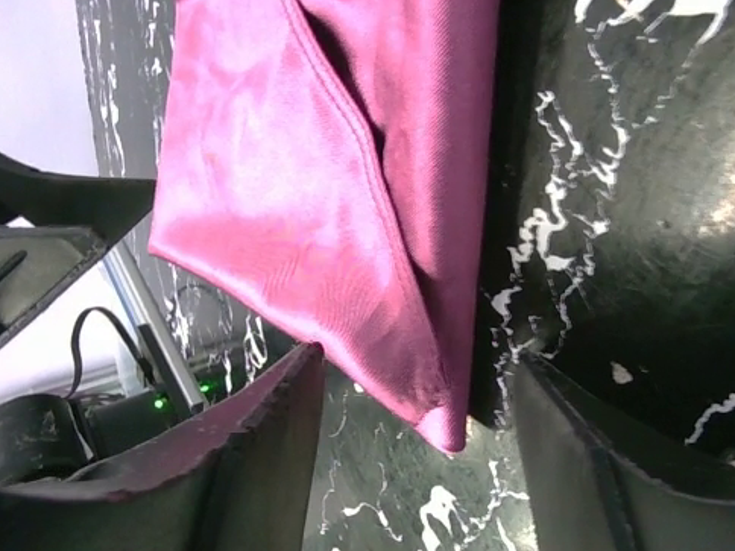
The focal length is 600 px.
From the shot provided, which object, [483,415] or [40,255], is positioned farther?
[40,255]

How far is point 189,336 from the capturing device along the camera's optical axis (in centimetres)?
45.7

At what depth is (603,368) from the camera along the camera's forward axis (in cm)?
12.7

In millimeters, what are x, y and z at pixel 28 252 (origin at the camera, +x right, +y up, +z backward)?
(-155, 10, -286)

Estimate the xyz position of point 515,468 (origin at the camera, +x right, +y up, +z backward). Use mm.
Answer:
(41, -54, -161)

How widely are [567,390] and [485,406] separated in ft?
0.202

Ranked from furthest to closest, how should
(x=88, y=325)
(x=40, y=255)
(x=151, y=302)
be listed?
(x=88, y=325)
(x=151, y=302)
(x=40, y=255)

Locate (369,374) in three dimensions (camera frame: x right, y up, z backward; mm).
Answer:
(1, -27, -162)

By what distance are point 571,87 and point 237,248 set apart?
142 millimetres

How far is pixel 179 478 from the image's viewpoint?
7.1 centimetres

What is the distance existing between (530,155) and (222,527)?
3.87 inches

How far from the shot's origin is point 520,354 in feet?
0.455

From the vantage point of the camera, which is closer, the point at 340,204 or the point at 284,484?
the point at 284,484

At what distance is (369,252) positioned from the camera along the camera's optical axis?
6.54 inches

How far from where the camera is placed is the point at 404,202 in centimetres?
14.7

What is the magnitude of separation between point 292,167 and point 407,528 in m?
0.141

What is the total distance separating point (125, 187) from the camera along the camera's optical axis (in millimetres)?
372

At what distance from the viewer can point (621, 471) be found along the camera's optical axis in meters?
0.072

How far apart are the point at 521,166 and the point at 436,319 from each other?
4.3 centimetres

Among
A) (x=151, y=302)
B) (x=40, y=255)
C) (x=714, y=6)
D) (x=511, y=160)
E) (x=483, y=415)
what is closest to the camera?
(x=714, y=6)

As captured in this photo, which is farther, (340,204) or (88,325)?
(88,325)

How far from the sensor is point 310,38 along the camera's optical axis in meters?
0.187

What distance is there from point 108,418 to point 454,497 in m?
0.396
